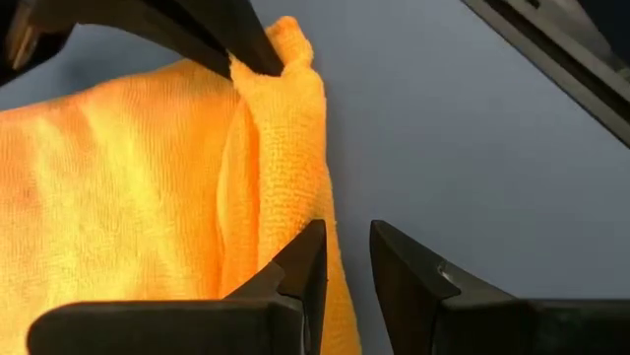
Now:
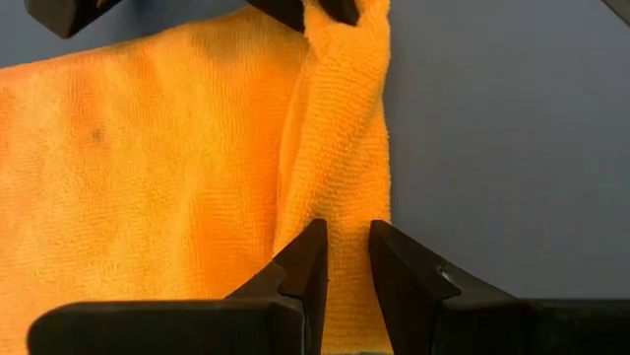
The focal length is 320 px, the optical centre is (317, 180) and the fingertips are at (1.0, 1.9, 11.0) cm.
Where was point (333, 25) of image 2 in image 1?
[258, 77]
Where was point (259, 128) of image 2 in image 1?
[191, 180]
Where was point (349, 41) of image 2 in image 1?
[281, 90]
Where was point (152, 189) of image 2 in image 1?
[83, 248]
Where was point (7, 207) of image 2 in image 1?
out of view
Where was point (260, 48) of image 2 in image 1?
[191, 100]
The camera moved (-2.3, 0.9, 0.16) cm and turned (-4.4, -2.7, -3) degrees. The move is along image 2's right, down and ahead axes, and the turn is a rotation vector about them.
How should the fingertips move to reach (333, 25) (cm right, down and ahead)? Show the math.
Match in image 1: (258, 77)
Lens distortion: small
Corrected for the turn = (258, 77) rotated by (4.4, 2.7, 3) degrees = (278, 47)
Parallax in x = 278 - 333 = -55 px
Pixels from centre = 278 - 317 = -39 px
Depth = (focal length * move right - pixels from centre * move ahead) / parallax = (320 * (-2.3) - (-39) * 0.16) / (-55) = (-736 - (-6.24)) / (-55) = -729.76 / (-55) = 13.3 cm
Right of the camera = (x - centre x) * depth / focal length = (333 - 317) * 13.3 / 320 = 0.7 cm
Down from the camera = (y - centre y) * depth / focal length = (25 - 180) * 13.3 / 320 = -6.4 cm
From the fingertips = (right, down, depth) - fingertips = (0.7, -6.4, 13.3) - (1.0, 1.9, 11.0) = (-0.3, -8.3, 2.3) cm
Would closing now pinch that exact spot? no
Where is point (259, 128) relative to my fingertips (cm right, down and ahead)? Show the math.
Match in image 1: (191, 180)
Lens distortion: small
Corrected for the turn = (191, 180) rotated by (4.4, 2.7, 3) degrees = (208, 149)
Parallax in x = 208 - 259 = -51 px
Pixels from centre = 208 - 317 = -109 px
Depth = (focal length * move right - pixels from centre * move ahead) / parallax = (320 * (-2.3) - (-109) * 0.16) / (-51) = (-736 - (-17.44)) / (-51) = -718.56 / (-51) = 14.1 cm
Right of the camera = (x - centre x) * depth / focal length = (259 - 317) * 14.1 / 320 = -2.6 cm
Down from the camera = (y - centre y) * depth / focal length = (128 - 180) * 14.1 / 320 = -2.3 cm
From the fingertips = (right, down, depth) - fingertips = (-2.6, -2.3, 14.1) - (1.0, 1.9, 11.0) = (-3.6, -4.2, 3.1) cm
Would closing now pinch that exact spot? no
